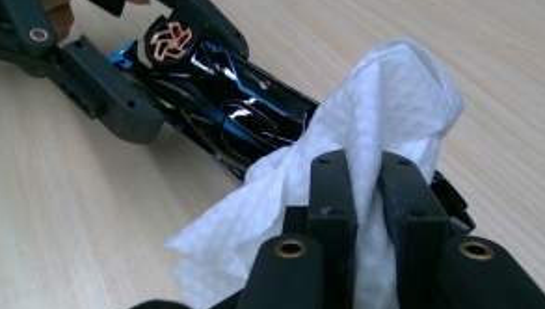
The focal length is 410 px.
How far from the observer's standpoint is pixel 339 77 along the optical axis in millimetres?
241

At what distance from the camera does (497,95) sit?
0.730 ft

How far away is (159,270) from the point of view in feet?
0.56

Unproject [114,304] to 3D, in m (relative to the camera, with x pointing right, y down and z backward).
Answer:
(-0.060, 0.057, -0.162)

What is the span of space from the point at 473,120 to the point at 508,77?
0.161 ft

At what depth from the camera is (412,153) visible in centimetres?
10.3

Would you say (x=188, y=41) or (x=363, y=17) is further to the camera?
(x=363, y=17)

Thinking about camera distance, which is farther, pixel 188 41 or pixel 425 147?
pixel 188 41

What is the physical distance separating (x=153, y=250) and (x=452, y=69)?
196mm

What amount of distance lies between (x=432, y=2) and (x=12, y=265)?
0.30 metres

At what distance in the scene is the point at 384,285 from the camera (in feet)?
0.25

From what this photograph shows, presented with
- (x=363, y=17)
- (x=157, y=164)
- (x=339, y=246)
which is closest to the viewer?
(x=339, y=246)

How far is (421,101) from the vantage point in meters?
0.10

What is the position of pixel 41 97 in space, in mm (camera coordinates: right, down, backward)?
(-128, -32, -242)

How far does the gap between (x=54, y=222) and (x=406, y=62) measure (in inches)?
6.57

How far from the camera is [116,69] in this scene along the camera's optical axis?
151mm

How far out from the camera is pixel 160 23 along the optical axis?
0.17 meters

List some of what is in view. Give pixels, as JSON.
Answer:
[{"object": "white wipe", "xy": [391, 108]}]
